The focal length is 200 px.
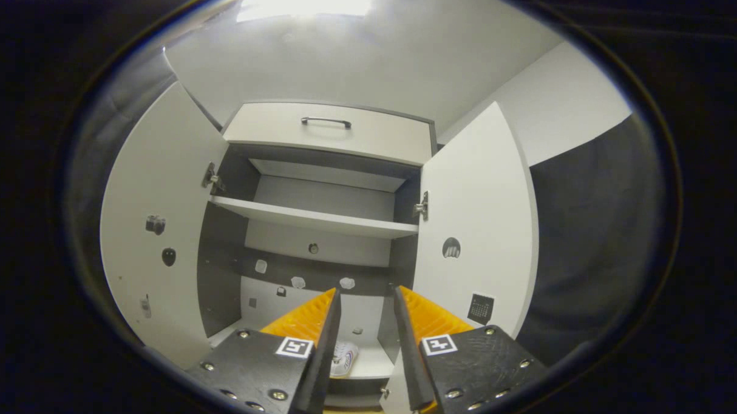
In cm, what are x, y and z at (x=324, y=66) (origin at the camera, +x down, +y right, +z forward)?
(-136.2, -37.0, 124.1)

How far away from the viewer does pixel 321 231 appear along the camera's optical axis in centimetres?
61.8

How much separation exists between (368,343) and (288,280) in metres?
0.373

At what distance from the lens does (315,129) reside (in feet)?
1.271

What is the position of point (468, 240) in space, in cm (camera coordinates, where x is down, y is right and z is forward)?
(4.7, 12.5, 22.0)

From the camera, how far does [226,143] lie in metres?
0.348

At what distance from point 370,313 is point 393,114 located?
26.68 inches

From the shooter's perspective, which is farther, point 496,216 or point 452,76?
point 452,76

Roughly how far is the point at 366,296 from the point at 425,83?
1.934 meters

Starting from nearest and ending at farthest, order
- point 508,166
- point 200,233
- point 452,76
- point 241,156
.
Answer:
point 508,166
point 200,233
point 241,156
point 452,76

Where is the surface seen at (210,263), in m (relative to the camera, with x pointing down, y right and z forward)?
(0.160, -0.389, 0.348)

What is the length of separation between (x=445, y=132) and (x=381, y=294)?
231.6cm

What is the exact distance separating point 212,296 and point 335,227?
0.407 meters

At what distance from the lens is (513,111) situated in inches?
44.16

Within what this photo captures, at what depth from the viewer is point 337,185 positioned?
641 mm

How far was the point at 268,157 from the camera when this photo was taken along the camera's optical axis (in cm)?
42.7

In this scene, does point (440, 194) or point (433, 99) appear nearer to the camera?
point (440, 194)

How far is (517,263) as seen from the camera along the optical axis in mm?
135

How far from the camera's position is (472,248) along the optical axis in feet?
0.683

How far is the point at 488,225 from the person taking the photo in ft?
0.621

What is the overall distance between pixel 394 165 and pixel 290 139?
0.235 meters

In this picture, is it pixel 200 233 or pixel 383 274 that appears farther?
pixel 383 274

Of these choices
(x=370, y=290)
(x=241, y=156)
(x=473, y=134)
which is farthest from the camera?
(x=370, y=290)
